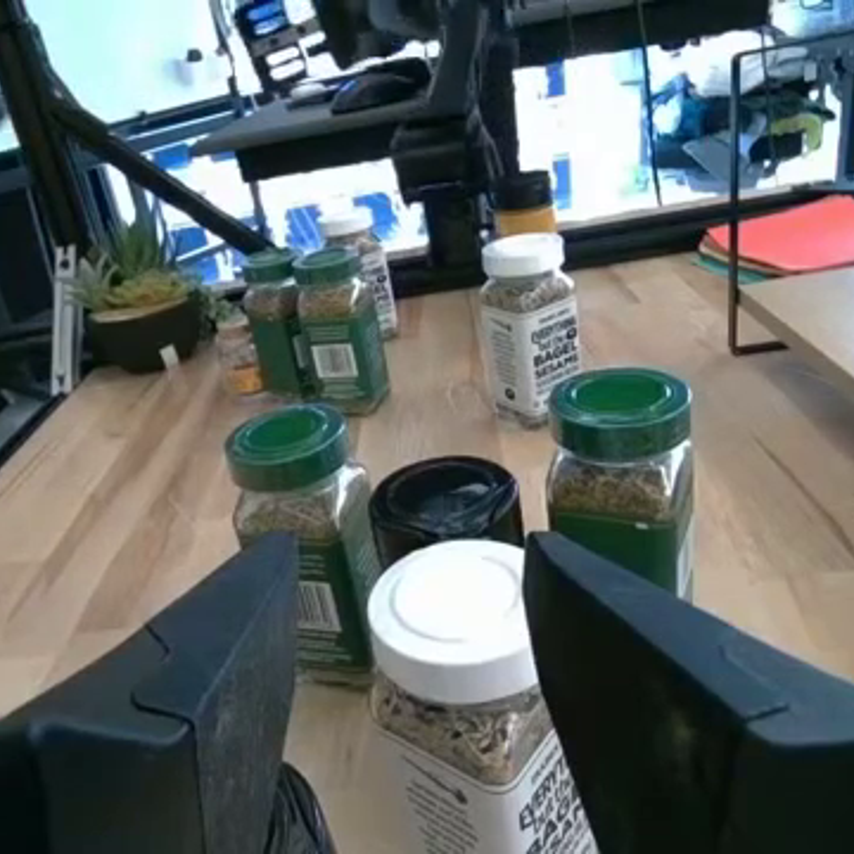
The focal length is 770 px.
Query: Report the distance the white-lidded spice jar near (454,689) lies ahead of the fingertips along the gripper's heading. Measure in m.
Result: Approximately 0.037 m.
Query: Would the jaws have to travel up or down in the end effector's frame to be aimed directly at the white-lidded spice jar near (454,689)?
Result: You'd move down.
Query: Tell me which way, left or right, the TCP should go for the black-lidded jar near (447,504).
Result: Hmm, right.
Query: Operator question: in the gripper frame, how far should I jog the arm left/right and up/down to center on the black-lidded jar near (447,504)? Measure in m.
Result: Go 0.020 m right and 0.045 m down.
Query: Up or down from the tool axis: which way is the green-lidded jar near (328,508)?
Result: Move down.
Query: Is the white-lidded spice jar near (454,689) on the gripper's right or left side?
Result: The white-lidded spice jar near (454,689)? right.
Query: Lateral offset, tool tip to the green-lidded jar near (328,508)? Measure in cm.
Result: It comes to 1.6 cm left.
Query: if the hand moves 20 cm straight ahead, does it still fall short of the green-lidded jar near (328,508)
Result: no
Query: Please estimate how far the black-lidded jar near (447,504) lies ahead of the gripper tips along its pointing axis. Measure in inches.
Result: About 4.4 in along the axis.
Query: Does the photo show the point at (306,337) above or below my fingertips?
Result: The point at (306,337) appears above the fingertips in the photo.
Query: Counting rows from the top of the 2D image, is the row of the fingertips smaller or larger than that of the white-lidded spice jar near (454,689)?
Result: The row number is smaller for the fingertips.
